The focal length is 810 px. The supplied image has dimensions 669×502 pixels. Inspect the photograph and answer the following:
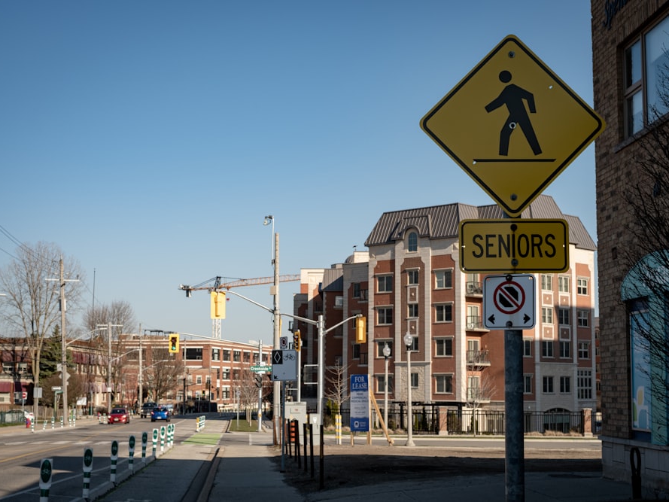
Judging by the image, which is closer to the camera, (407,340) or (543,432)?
(407,340)

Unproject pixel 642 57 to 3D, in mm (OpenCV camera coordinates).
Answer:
(5298, -3328, 13905)

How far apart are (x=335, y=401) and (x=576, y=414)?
19.7 metres

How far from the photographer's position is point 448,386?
62.9 metres

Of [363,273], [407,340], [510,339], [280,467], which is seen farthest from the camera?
[363,273]

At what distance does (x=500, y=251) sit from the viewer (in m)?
4.90

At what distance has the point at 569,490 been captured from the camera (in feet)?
42.2

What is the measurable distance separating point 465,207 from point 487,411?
16255 millimetres

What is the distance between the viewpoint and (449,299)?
209ft

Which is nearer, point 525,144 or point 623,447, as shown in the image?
point 525,144

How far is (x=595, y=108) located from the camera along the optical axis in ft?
50.3

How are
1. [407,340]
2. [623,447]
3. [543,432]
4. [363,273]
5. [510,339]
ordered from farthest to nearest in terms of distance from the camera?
[363,273], [543,432], [407,340], [623,447], [510,339]

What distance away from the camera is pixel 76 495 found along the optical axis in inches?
666

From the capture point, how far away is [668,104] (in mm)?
7810

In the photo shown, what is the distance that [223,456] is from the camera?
93.7 feet

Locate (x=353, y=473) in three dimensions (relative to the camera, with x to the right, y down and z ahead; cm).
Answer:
(45, 532, 1936)

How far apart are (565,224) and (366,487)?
11.6m

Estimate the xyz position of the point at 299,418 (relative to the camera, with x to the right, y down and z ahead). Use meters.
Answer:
(-1.36, 6.44, 31.28)

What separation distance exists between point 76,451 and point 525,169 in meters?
30.1

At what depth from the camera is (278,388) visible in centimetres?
4366

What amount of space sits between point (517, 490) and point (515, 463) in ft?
0.46

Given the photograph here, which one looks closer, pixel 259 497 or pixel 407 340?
pixel 259 497

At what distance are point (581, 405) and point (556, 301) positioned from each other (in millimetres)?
8941
